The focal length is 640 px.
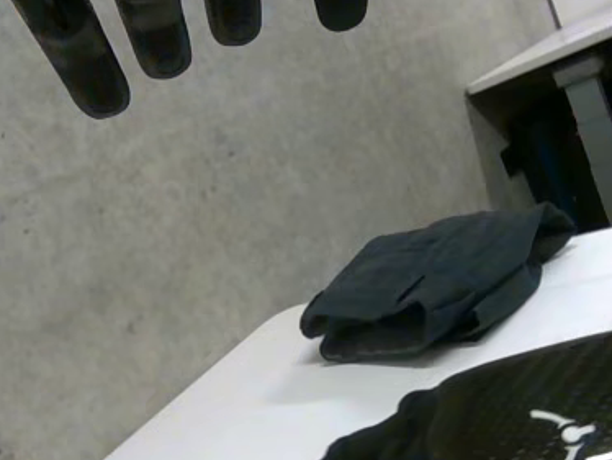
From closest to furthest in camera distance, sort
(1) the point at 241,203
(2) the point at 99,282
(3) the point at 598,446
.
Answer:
(3) the point at 598,446
(2) the point at 99,282
(1) the point at 241,203

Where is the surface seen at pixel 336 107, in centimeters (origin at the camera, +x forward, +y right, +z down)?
(124.6, 6.0, -23.4)

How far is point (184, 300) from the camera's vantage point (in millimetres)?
870

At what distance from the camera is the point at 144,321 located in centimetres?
81.8

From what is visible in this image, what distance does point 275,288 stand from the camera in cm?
100.6

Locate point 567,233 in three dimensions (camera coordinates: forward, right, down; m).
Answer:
(0.640, 0.268, 0.003)

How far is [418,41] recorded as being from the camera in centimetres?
156.5

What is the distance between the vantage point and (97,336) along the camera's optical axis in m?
0.766

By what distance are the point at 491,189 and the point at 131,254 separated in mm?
1148

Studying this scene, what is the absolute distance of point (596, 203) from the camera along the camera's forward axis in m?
1.770

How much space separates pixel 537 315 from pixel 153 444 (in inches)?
16.92

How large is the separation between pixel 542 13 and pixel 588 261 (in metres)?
2.084

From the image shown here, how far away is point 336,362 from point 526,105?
1.425 metres

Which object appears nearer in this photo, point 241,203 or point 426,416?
point 426,416

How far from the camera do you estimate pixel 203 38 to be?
1.017 m

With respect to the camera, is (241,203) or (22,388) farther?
(241,203)

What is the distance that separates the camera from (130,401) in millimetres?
774

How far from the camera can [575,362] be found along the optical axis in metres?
0.183

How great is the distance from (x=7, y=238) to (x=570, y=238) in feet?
1.972

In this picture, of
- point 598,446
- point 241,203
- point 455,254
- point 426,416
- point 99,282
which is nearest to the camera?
point 598,446

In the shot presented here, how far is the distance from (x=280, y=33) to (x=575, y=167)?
1.028 m

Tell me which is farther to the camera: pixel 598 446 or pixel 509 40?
pixel 509 40

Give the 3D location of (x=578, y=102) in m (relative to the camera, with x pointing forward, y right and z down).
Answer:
(1.596, 0.692, -0.324)
